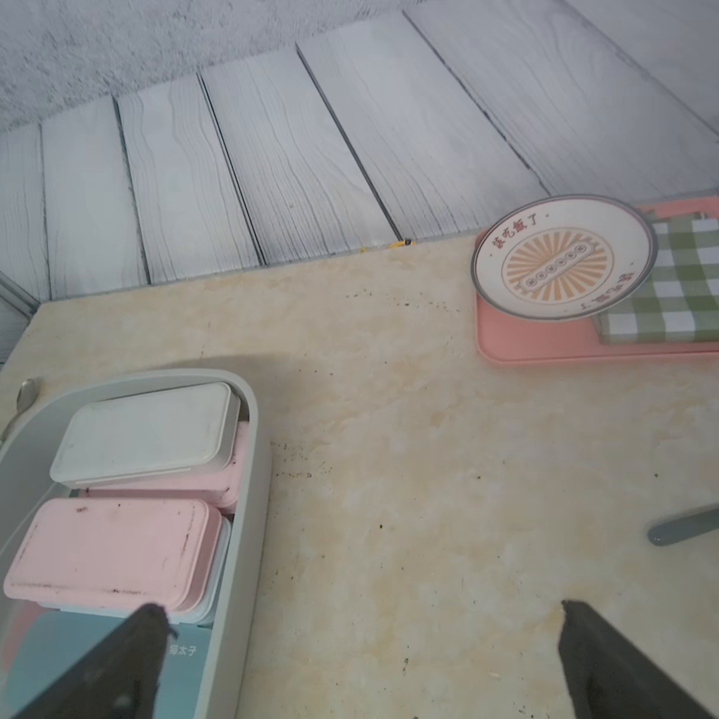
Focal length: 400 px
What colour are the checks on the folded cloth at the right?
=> The cloth has green and white checks.
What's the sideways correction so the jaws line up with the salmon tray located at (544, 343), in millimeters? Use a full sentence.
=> The left/right displacement of the salmon tray located at (544, 343) relative to the tool tip is 195 mm right.
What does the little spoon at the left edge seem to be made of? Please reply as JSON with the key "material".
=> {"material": "metal"}
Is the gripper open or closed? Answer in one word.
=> Open
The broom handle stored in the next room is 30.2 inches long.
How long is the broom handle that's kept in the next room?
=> The broom handle is 30.2 inches long.
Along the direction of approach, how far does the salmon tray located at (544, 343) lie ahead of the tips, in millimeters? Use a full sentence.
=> The fingertips would draw even with the salmon tray located at (544, 343) after a forward move of 354 mm.
